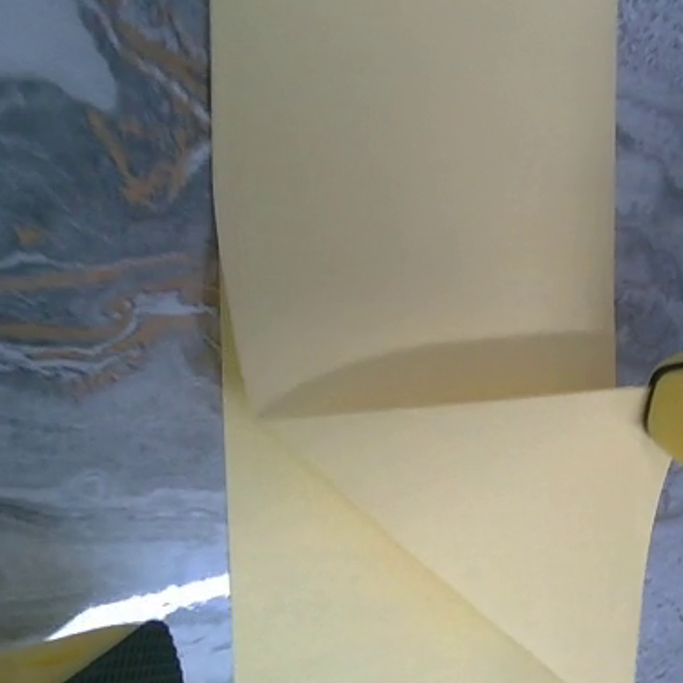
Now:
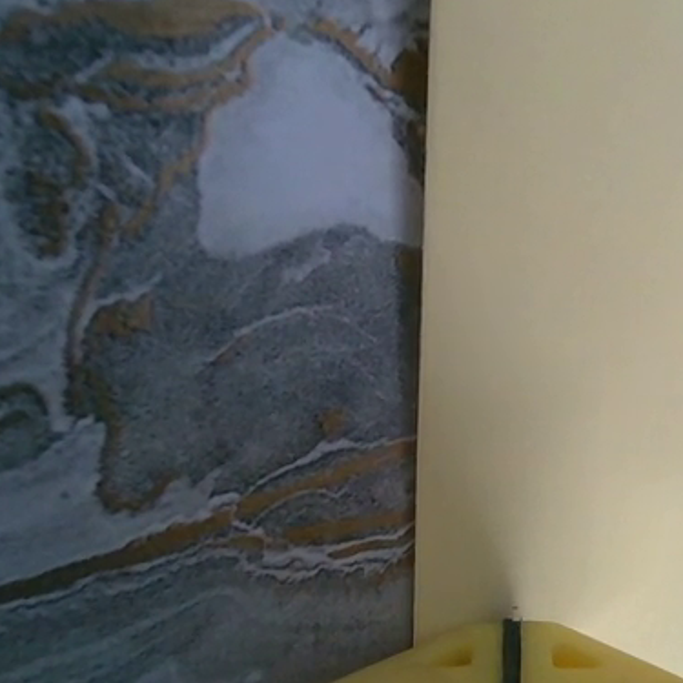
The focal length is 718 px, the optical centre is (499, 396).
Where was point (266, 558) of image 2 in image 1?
out of view
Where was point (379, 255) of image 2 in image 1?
[71, 109]
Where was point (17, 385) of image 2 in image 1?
out of view
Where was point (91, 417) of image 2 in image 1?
out of view
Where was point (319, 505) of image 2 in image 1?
[16, 308]
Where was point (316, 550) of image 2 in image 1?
[13, 348]
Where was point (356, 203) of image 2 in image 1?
[48, 63]
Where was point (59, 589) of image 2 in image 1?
out of view
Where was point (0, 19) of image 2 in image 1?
out of view
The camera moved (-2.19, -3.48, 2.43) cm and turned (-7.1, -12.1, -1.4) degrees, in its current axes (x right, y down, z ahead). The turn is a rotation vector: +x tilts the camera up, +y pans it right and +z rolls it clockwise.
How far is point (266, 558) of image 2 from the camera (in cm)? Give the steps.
In image 1: out of view, so can't triangulate
Depth ≈ 7.1 cm
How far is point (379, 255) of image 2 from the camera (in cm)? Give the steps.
In image 1: (71, 109)
Lens distortion: small
With the camera's turn undone = (71, 109) rotated by (7.1, 12.1, 1.4) degrees = (246, 25)
Parallax in y = 25 - 255 = -230 px
Pixels from centre = 25 - 396 = -371 px
Depth = (focal length × move down - pixels from centre × move ahead) / parallax = (718 × (-3.48) - (-371) × 2.43) / (-230) = (-2498.64 - (-901.53)) / (-230) = -1597.11 / (-230) = 6.9 cm
